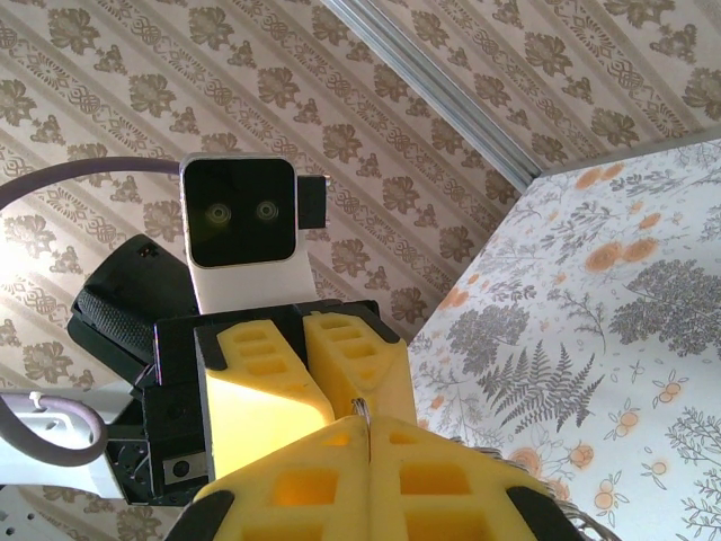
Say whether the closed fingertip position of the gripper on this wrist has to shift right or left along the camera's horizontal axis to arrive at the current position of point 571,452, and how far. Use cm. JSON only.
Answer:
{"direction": "right", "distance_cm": 16.2}

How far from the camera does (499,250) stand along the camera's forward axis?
67.7 centimetres

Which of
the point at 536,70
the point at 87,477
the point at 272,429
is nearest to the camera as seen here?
the point at 272,429

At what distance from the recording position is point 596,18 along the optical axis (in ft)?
1.557

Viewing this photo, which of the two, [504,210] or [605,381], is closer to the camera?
[605,381]

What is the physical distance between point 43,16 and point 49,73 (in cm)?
8.1

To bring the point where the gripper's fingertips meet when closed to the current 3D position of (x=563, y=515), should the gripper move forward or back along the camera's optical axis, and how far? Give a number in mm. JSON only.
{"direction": "back", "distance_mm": 36}

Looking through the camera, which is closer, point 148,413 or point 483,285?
point 148,413

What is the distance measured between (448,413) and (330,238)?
1.205 ft

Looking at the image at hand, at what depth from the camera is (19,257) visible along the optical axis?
2.160 ft

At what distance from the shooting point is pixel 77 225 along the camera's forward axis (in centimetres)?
67.2

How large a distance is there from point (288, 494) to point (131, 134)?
2.437ft

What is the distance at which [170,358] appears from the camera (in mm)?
160

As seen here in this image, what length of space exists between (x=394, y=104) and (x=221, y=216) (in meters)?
0.664

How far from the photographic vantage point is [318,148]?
29.25 inches

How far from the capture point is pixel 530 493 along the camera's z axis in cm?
6.1

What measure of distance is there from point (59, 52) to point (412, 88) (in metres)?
0.554

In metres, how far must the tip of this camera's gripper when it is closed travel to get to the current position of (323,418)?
0.013

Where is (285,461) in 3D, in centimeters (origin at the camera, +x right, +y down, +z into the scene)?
(-1.3, 3.1, 7.2)

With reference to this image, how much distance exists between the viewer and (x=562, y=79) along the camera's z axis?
582 millimetres

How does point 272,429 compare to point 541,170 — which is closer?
point 272,429

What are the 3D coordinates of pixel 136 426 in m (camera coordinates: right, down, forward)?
(-0.138, 0.095, 0.265)

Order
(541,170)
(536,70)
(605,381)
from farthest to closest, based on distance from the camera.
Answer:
(541,170) → (536,70) → (605,381)

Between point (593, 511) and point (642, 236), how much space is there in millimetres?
273

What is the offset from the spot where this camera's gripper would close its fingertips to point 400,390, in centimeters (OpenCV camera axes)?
(0.9, -0.2, 2.8)

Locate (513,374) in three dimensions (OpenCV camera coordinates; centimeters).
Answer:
(15.6, 10.9, 45.9)

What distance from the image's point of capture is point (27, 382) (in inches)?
26.51
